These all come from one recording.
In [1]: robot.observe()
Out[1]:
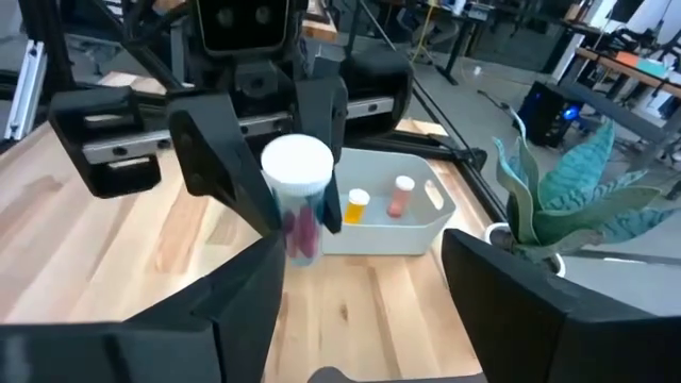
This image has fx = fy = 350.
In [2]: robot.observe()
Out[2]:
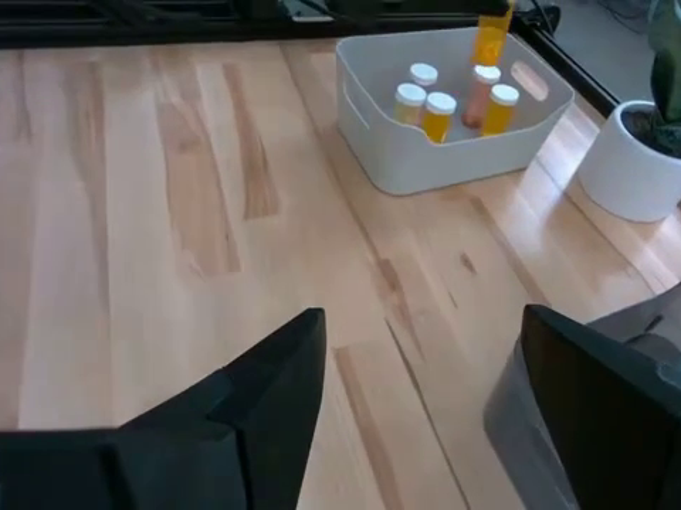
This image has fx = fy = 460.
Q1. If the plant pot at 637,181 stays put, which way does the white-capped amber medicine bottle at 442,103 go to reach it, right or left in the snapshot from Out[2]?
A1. right

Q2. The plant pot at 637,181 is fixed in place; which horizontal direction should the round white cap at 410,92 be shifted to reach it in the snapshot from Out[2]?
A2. right

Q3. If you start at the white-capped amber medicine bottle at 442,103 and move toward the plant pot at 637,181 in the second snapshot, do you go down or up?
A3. down

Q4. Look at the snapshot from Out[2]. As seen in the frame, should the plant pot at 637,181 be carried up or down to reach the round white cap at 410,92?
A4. up

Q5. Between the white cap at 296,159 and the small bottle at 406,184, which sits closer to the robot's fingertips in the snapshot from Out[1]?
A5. the white cap

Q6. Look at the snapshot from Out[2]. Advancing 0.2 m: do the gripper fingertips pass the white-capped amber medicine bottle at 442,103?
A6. no

